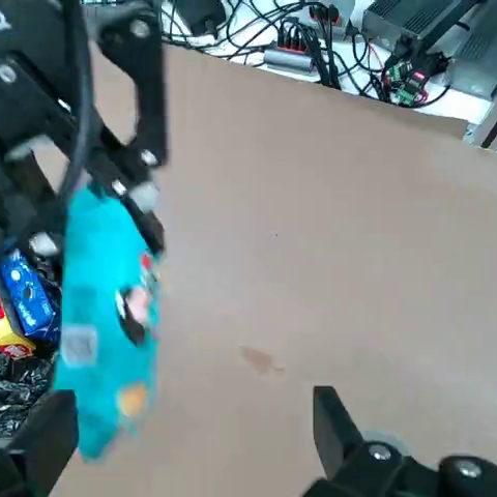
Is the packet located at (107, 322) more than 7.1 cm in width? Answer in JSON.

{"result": false}

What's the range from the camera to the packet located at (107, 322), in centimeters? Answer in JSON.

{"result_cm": 17}

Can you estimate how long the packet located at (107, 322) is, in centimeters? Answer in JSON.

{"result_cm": 11}

